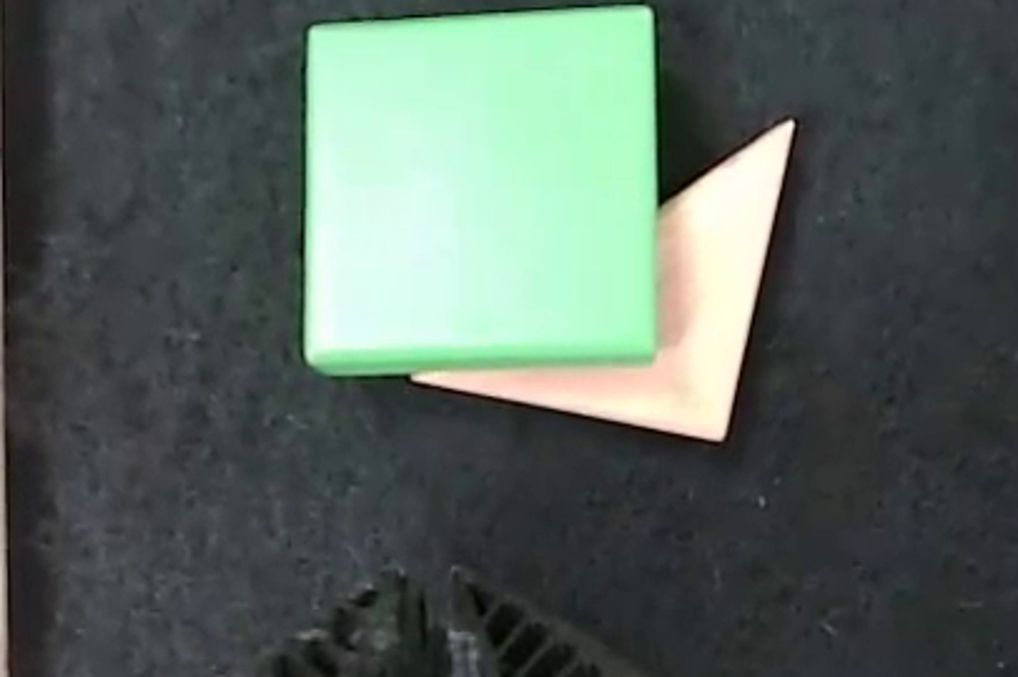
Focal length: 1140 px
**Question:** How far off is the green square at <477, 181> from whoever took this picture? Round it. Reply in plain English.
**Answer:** The camera is 11 centimeters from the green square at <477, 181>.

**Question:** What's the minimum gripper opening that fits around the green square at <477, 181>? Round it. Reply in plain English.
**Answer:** About 3 centimeters across.

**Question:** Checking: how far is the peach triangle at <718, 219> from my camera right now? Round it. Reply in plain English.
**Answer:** Around 12 centimeters.

